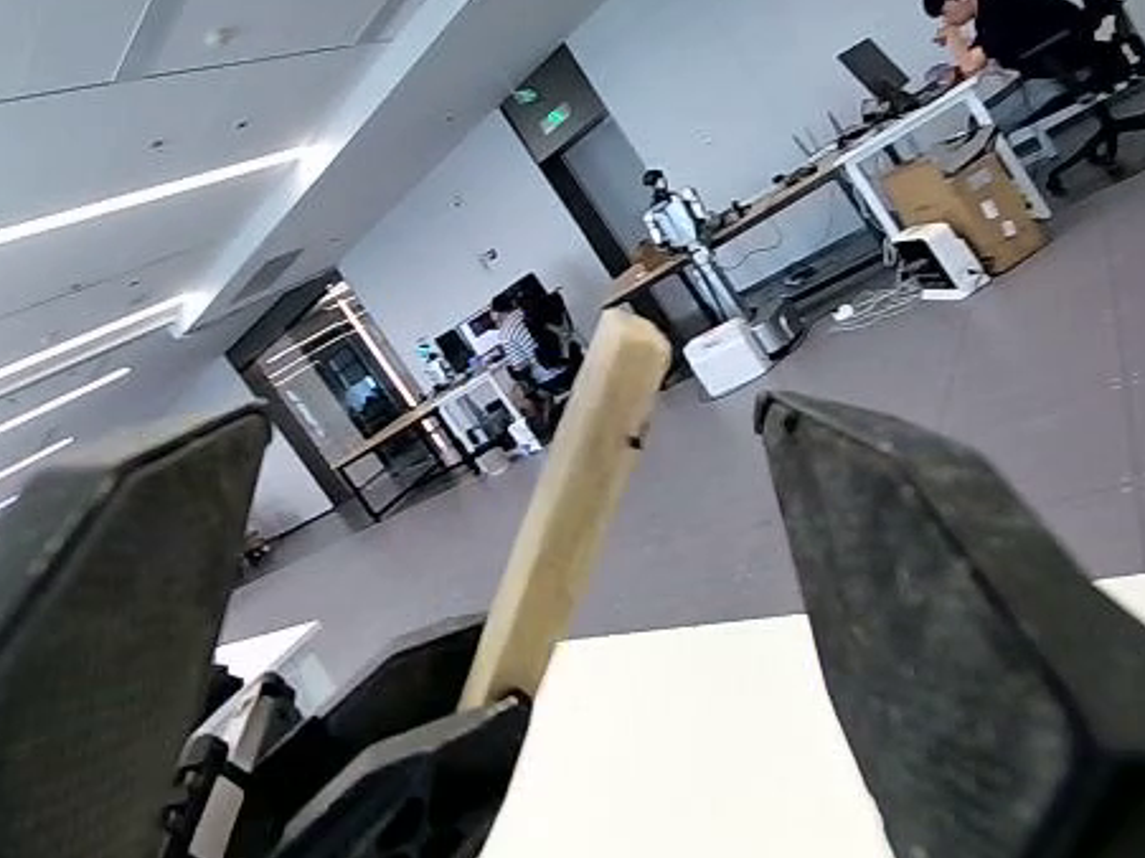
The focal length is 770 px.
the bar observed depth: 17.7 cm
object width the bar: 1.9 cm
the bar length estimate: 9.9 cm
